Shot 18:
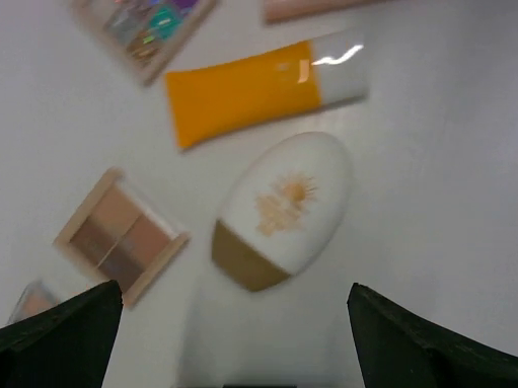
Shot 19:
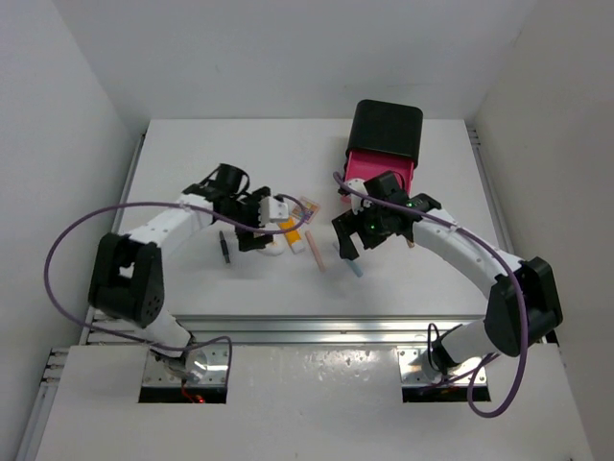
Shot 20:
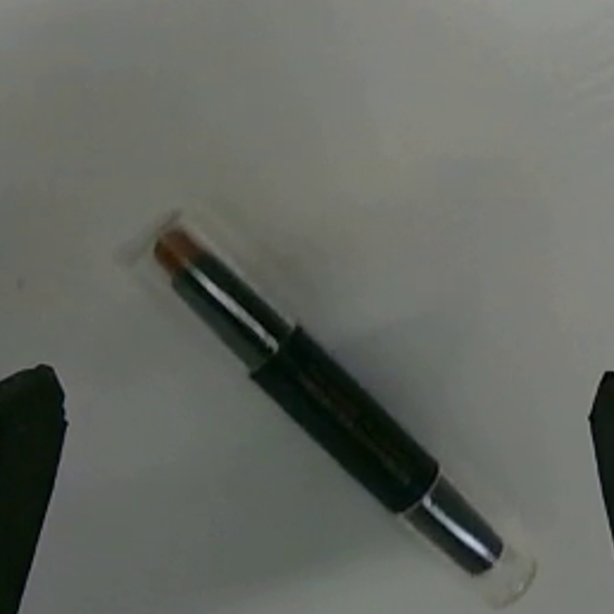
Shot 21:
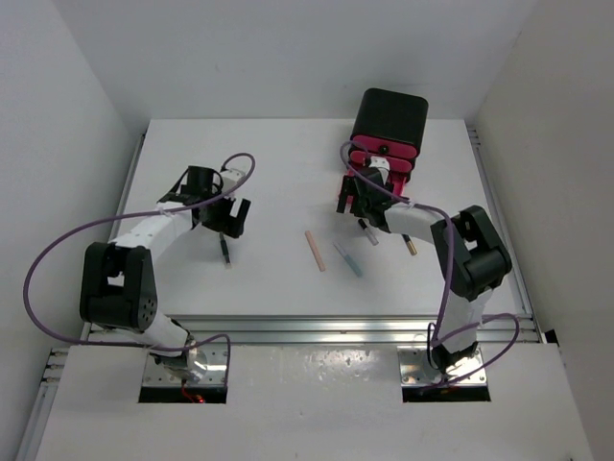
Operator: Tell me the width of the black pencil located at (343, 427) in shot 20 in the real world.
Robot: 1.6 cm
